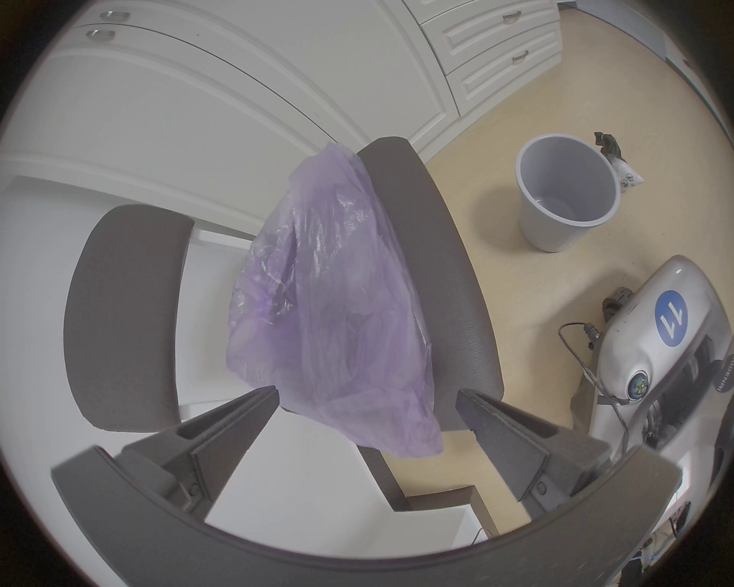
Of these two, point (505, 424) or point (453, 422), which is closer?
point (505, 424)

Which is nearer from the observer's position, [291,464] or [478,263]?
[291,464]

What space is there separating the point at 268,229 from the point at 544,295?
66.5 centimetres

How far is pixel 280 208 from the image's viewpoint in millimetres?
281

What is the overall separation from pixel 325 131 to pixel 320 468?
0.95 meters

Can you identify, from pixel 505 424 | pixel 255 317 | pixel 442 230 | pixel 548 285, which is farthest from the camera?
pixel 548 285

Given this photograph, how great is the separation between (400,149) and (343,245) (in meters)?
0.19

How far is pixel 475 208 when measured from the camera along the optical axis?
56.1cm

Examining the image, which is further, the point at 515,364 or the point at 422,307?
the point at 515,364

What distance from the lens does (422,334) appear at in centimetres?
15.3

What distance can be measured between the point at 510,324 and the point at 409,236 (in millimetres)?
473

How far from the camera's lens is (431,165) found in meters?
0.67

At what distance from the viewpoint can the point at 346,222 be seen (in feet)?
0.54

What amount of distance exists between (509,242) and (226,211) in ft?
2.74

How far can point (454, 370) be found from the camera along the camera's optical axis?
0.15 meters

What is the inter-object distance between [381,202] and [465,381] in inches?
8.11

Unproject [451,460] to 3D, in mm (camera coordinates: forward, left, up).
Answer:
(503, -282, -550)

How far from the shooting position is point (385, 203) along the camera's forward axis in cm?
22.0

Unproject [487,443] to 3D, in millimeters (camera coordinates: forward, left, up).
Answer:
(62, -50, -62)

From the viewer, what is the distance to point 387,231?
18.4 centimetres

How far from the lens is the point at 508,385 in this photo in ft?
1.48

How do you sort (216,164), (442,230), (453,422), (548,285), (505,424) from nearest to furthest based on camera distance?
(505,424)
(453,422)
(442,230)
(216,164)
(548,285)

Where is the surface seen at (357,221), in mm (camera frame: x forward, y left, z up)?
(164, 8, 63)
